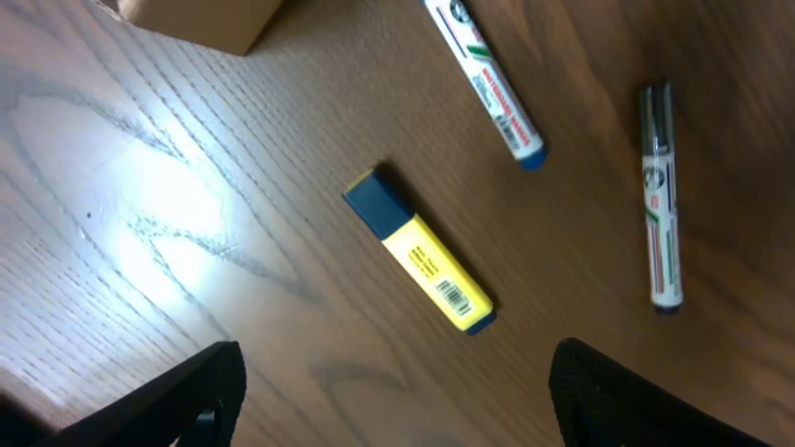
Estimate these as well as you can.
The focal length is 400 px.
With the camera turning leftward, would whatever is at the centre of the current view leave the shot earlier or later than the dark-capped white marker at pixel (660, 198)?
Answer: later
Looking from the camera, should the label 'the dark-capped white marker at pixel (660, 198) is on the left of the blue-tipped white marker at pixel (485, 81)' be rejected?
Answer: yes
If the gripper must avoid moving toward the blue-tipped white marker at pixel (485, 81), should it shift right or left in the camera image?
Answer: left
